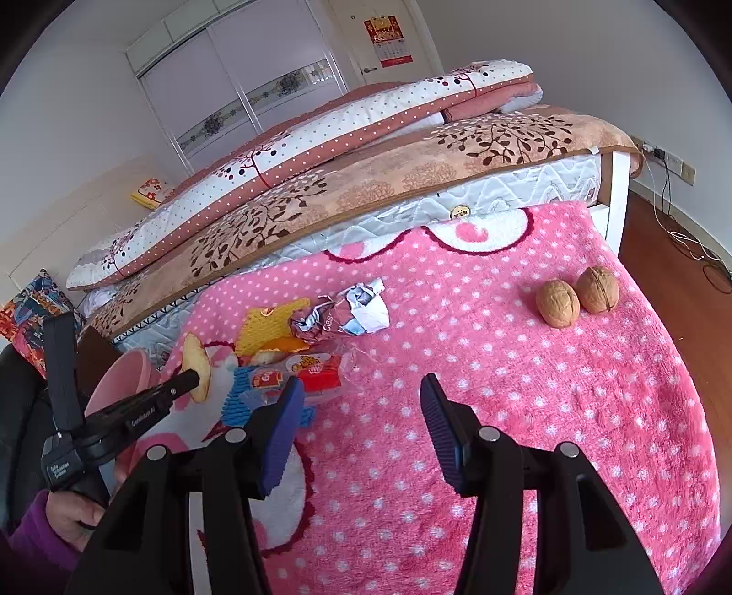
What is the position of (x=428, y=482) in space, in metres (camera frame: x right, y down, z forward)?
(0.038, 0.098, 0.138)

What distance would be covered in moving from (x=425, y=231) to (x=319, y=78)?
102.33 inches

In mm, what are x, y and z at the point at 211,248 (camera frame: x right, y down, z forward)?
(-339, -138, 552)

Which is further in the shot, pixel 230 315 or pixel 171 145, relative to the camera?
pixel 171 145

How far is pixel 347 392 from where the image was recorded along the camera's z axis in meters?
0.202

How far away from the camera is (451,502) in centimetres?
12.4

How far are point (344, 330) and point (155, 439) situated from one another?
0.243m

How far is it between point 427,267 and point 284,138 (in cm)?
59.2

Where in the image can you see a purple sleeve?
(41, 534)

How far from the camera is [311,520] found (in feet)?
0.454

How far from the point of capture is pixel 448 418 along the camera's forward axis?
0.089m

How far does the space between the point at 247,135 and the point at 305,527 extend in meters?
2.885

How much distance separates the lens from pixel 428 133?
577 mm

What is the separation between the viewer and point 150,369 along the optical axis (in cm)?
28.0

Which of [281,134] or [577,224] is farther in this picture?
[281,134]

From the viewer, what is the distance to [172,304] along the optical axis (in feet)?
1.816

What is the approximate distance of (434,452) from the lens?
14.9 cm
